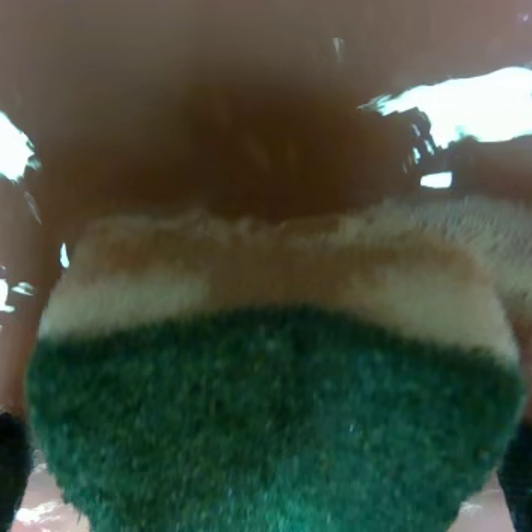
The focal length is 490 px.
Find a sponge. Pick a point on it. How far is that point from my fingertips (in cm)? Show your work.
Where the fingertips would meet: pixel (261, 435), depth ~ 9.5 cm
Sponge: pixel (273, 368), depth ~ 6.6 cm
Forward = object depth - fingertip depth = 6.6 - 9.5 = -2.9 cm
Right of the fingertips ~ 0.2 cm
Down from the fingertips ~ -1.9 cm
Distance = sqrt(forward**2 + right**2 + down**2) = sqrt((-2.9)**2 + 0.2**2 + (-1.9)**2) = 3.5 cm
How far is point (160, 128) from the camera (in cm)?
6.4
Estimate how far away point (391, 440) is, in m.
0.07
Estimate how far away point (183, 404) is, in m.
0.07
